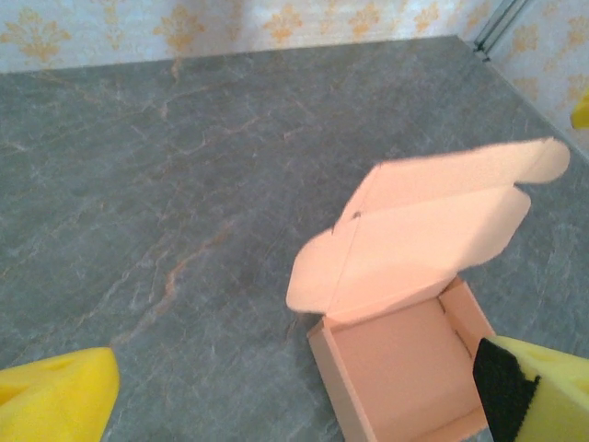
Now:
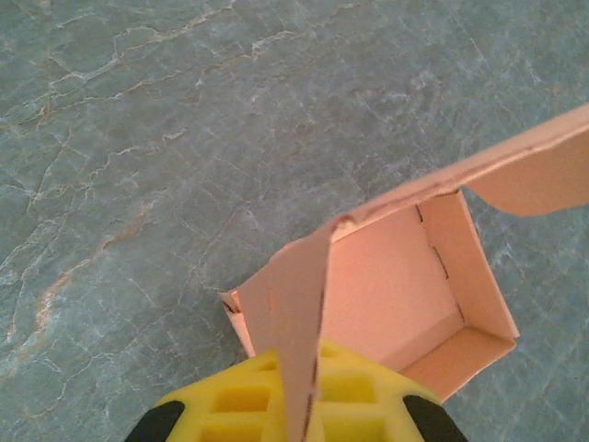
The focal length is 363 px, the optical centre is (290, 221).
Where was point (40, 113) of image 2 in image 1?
[163, 172]
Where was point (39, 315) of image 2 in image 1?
[167, 286]
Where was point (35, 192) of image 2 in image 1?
[162, 215]
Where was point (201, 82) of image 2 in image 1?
[255, 154]
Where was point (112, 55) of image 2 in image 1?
[202, 141]
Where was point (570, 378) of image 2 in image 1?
[535, 341]
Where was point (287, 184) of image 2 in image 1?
[315, 212]
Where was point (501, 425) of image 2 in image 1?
hidden
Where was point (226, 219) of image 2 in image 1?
[279, 232]
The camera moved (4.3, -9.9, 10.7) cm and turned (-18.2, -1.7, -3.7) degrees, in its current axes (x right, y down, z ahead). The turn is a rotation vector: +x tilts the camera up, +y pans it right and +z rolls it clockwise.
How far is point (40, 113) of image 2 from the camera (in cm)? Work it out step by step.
In image 1: (163, 172)
Lens distortion: small
Without the rotation = (163, 172) rotated by (18.2, 1.7, 3.7) degrees = (170, 37)
Disparity in x = 170 - 40 = 130 px
Pixels from centre = 170 - 290 = -120 px
Depth = (focal length * move right - pixels from centre * move ahead) / disparity = (363 * 4.3 - (-120) * 10.7) / 130 = (1560.9 - (-1284)) / 130 = 2844.9 / 130 = 21.9 cm
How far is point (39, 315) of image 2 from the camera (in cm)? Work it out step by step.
In image 1: (167, 286)
Lens distortion: small
Without the rotation = (167, 286) rotated by (18.2, 1.7, 3.7) degrees = (179, 162)
Disparity in y = 162 - 315 = -153 px
Pixels from centre = 162 - 221 = -59 px
Depth = (focal length * move down - pixels from centre * move ahead) / disparity = (363 * (-9.9) - (-59) * 10.7) / (-153) = (-3593.7 - (-631.3)) / (-153) = -2962.4 / (-153) = 19.4 cm
